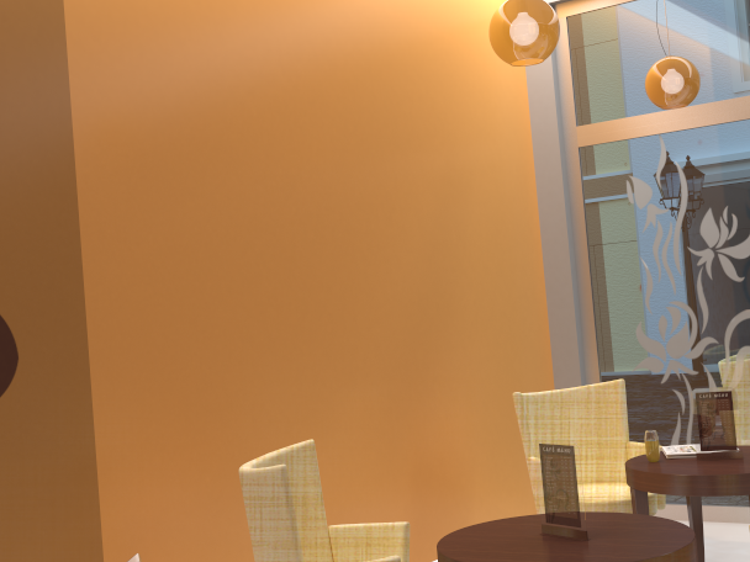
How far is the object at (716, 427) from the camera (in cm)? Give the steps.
Opposite edges: (712, 388), (720, 455)
Real span: about 31.8 cm
Span in the image = sqrt((720 - 712)^2 + (455 - 388)^2) = 67 px
Focal length: about 1090 px
Depth = focal length * real span / span in the image = 1090 * 31.8 / 67 = 517.3 cm
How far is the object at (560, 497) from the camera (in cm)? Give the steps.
Opposite edges: (562, 445), (564, 536)
Real span: about 31.7 cm
Span in the image = sqrt((564 - 562)^2 + (536 - 445)^2) = 91 px
Depth = focal length * real span / span in the image = 1090 * 31.7 / 91 = 379.7 cm
